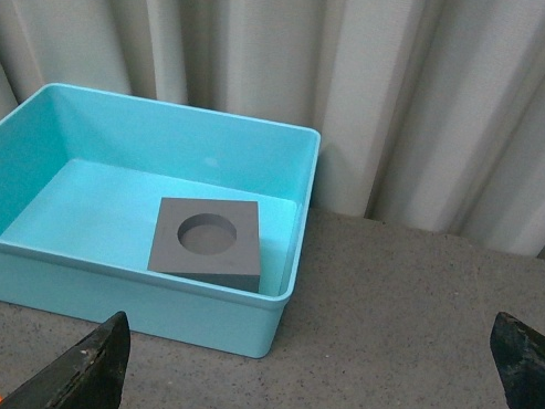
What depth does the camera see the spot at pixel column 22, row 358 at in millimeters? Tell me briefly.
Close to 355 mm.
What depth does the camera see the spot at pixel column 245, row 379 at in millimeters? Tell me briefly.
Close to 362 mm.
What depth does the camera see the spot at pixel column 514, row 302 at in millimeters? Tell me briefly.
Close to 462 mm.
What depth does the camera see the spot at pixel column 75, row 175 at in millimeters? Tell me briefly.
Close to 539 mm.
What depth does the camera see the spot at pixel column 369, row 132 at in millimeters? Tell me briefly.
Close to 464 mm.
